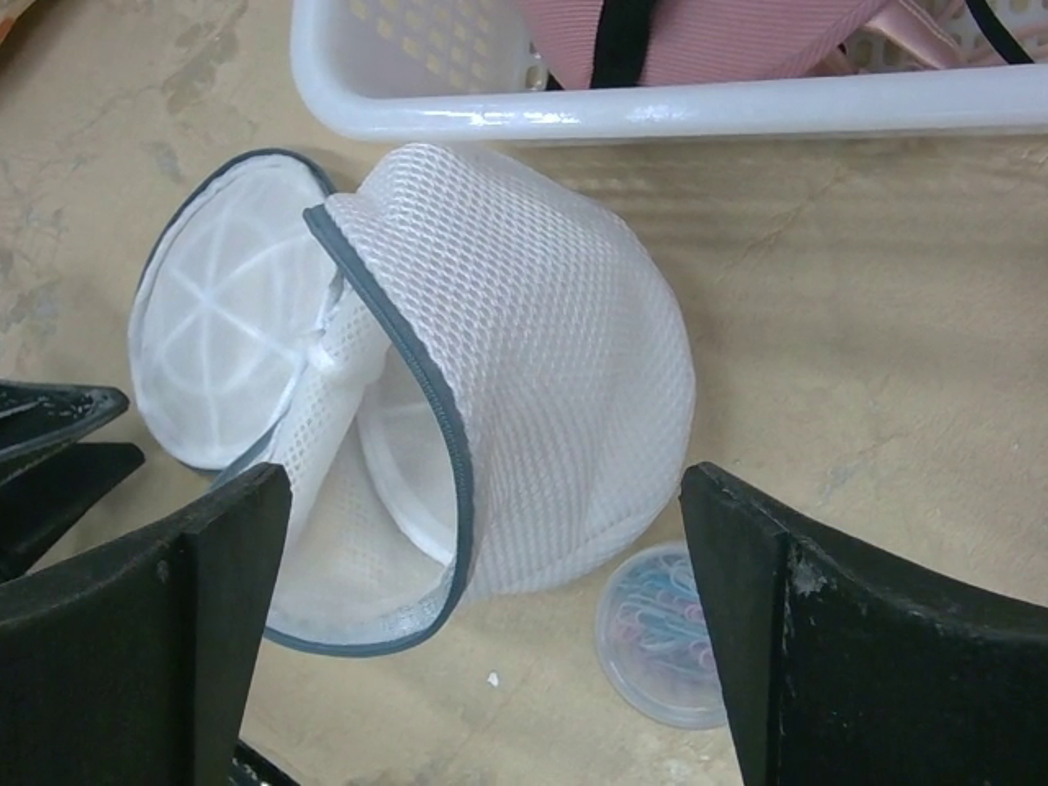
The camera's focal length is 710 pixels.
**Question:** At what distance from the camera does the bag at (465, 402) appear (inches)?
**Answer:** Approximately 7.5 inches.

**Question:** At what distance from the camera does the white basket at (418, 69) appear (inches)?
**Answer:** Approximately 10.6 inches.

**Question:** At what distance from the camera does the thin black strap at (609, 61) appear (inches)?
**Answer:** Approximately 10.0 inches.

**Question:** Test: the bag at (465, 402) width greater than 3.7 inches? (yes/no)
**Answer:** yes

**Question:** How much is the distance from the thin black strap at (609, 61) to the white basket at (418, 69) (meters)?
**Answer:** About 0.073 meters, straight-line.

